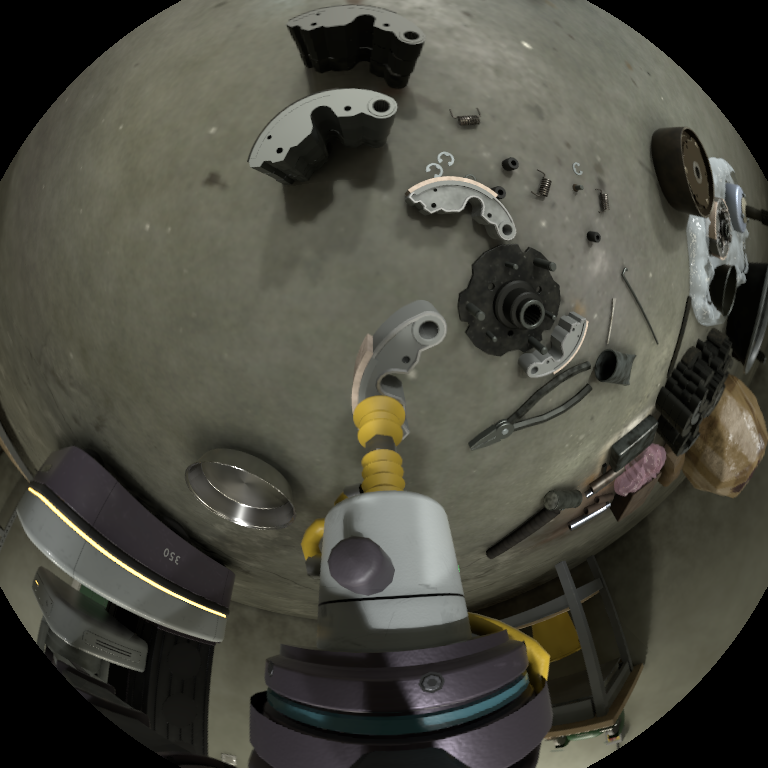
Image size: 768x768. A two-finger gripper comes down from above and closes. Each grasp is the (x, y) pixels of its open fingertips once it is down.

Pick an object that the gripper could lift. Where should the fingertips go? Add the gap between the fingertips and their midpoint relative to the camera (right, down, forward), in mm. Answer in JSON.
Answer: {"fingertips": [[608, 385], [628, 343]], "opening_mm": 58, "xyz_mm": [283, -23, 225]}

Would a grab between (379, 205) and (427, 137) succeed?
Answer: No

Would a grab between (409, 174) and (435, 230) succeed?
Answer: Yes

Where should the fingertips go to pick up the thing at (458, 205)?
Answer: [[453, 230], [469, 170]]

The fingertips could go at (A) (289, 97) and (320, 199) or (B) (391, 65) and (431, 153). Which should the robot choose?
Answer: A

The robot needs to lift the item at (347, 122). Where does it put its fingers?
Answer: [[313, 88], [336, 186]]

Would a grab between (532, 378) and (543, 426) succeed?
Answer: Yes

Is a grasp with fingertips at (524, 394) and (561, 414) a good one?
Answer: Yes

